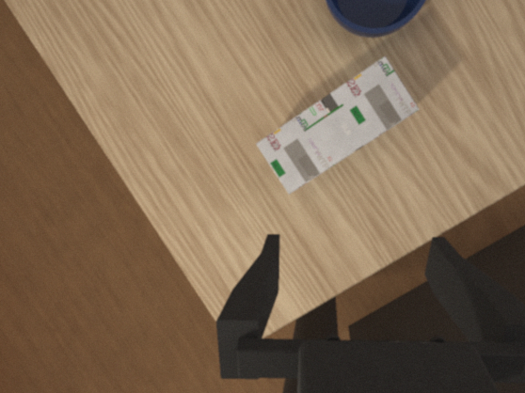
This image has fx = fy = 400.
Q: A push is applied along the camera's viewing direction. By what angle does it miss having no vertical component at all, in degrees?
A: 79 deg
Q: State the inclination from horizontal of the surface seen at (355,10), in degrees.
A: 0 deg
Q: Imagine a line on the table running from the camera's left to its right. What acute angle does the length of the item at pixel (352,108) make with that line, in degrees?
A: 34 deg
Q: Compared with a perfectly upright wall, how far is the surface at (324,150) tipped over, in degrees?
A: 90 deg
